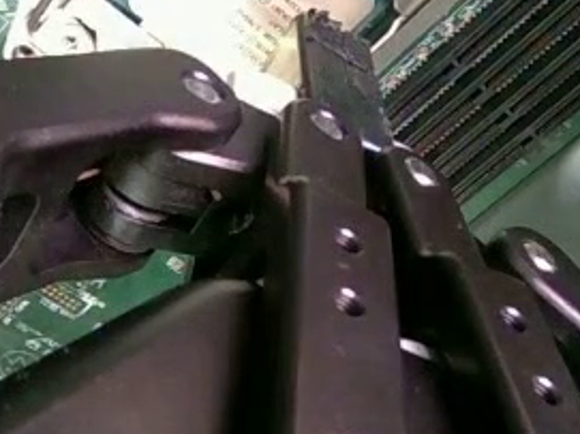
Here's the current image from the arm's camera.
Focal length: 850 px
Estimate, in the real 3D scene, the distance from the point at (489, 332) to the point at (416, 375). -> 0.009m
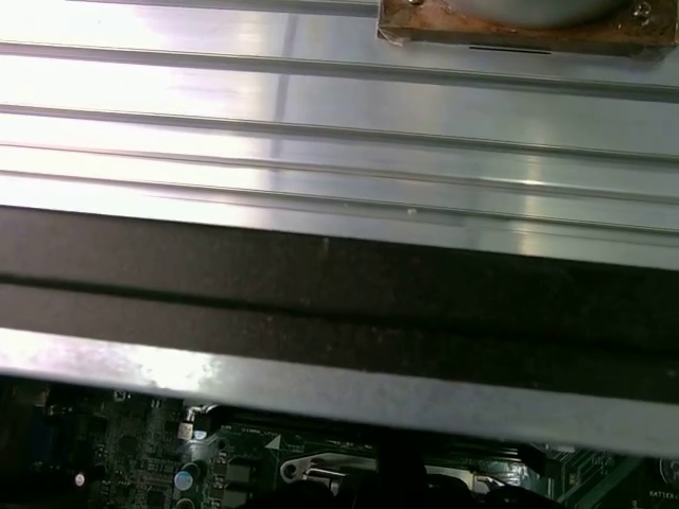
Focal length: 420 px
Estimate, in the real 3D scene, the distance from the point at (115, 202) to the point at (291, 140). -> 0.098m
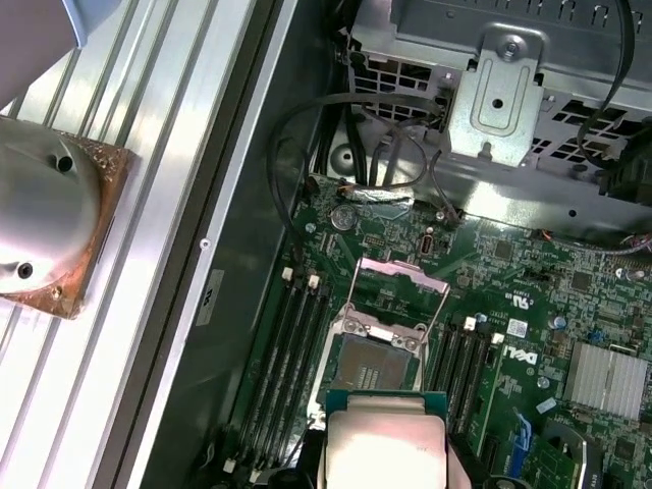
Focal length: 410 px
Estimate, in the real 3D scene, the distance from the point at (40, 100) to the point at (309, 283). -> 0.262m
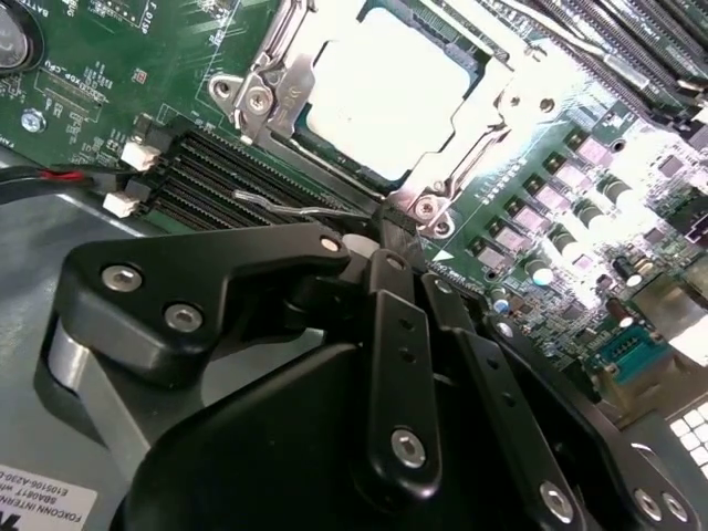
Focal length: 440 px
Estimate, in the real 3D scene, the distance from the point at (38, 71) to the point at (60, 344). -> 0.118m
